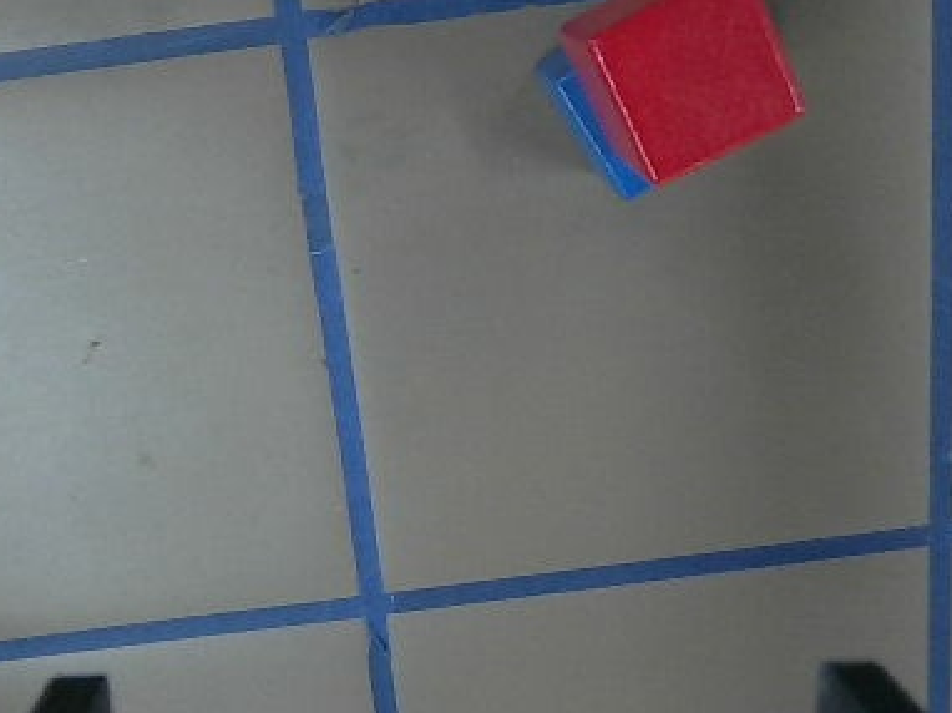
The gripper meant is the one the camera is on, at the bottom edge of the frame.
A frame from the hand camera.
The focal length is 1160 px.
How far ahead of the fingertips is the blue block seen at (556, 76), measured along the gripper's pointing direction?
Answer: 23.7cm forward.
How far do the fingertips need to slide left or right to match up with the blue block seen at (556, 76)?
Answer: I'd say 4.9cm right.
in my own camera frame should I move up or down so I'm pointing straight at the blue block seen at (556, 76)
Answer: Should be up.
